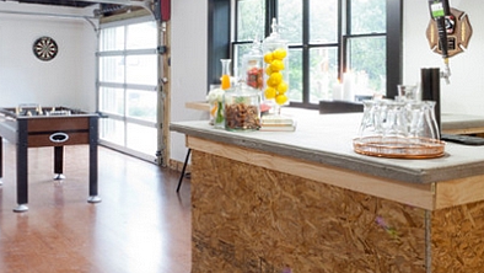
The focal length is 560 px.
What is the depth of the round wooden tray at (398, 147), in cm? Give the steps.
Opposite edges: (352, 147), (445, 147)
Actual size: about 31.1 cm
Apparent size = 445 - 352 = 93 px
Depth = focal length * actual size / apparent size = 560 * 31.1 / 93 = 187.3 cm
